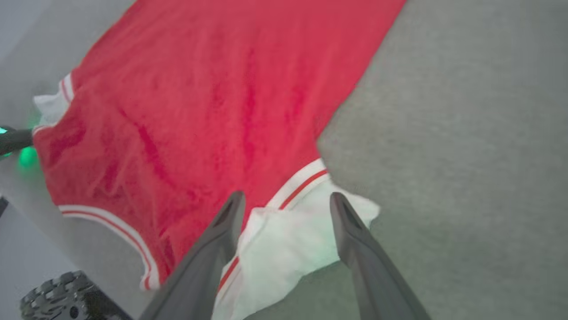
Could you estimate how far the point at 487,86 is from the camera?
206mm

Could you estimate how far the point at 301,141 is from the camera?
206mm

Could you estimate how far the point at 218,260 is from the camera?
74mm

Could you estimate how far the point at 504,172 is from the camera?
182mm

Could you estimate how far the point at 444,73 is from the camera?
210mm

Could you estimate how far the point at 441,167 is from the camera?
189mm

